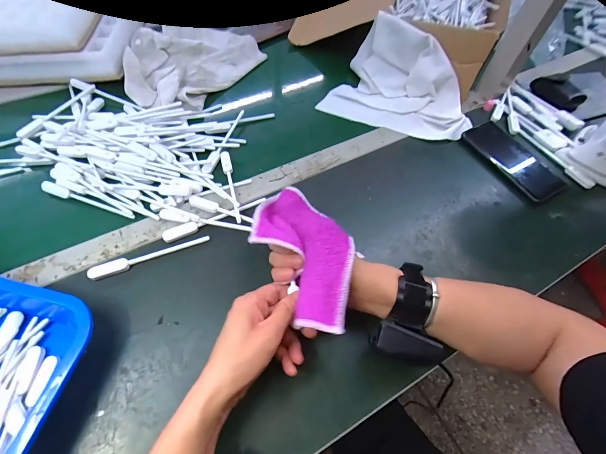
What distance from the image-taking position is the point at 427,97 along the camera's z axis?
0.551 meters

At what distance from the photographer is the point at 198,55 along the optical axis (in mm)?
605

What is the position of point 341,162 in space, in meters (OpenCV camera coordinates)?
(0.061, -0.102, 0.488)

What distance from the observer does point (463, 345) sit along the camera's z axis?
336mm

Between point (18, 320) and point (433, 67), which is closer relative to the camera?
point (18, 320)

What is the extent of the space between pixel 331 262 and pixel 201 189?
0.235 meters

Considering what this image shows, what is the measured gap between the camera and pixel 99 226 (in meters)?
0.420

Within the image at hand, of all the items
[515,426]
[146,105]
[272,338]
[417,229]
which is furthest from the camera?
[515,426]

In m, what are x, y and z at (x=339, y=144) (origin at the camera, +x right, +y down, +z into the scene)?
(0.061, -0.137, 0.509)

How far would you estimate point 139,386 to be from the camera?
319 millimetres

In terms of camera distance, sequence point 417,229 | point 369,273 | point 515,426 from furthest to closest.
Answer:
point 515,426 > point 417,229 > point 369,273

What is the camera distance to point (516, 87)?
1.911ft

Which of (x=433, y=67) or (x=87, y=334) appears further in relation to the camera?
(x=433, y=67)

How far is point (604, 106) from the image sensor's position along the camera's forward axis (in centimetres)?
56.2

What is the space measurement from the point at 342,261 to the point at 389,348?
0.318ft

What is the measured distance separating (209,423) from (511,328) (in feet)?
0.986

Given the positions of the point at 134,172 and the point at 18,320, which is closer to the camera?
the point at 18,320

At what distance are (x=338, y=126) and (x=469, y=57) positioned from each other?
10.35 inches

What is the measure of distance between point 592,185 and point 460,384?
74.8 centimetres

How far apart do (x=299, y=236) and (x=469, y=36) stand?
49.7cm

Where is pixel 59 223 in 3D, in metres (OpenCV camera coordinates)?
(-0.342, -0.005, 0.427)

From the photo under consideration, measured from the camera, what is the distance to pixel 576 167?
48.9cm

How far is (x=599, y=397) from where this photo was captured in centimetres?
24.0
